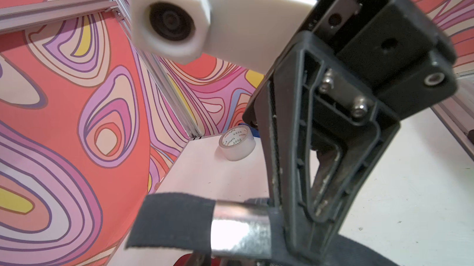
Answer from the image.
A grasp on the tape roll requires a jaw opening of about 94 millimeters.
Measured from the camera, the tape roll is 581 millimeters away.
